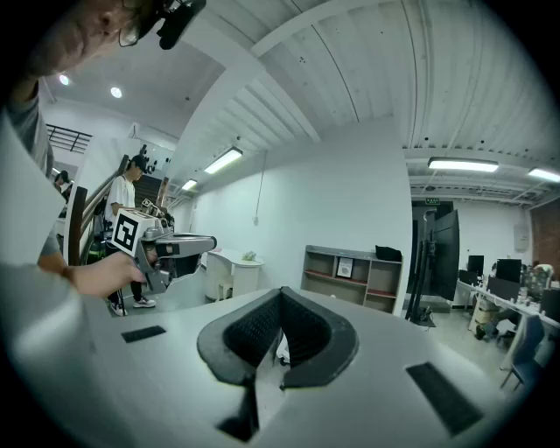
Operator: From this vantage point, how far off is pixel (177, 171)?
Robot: 2857 millimeters
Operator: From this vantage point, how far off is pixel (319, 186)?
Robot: 1488 millimeters
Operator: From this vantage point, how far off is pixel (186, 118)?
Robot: 1718 millimeters
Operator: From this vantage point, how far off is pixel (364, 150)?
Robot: 1207 millimeters
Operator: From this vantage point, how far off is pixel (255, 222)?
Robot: 2064 millimeters
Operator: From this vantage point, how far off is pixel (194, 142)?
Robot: 1939 millimeters
